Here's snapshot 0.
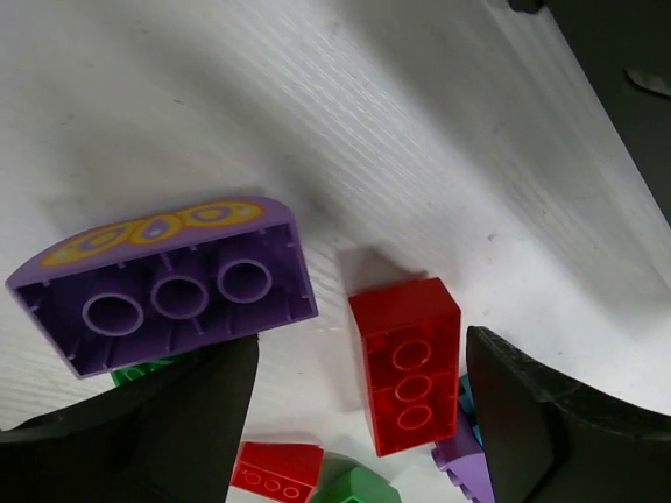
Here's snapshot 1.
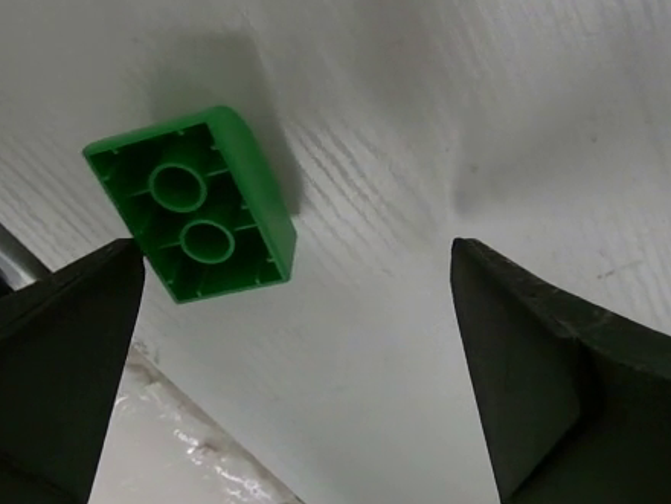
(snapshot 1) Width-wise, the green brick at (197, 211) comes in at 3.7 cm.
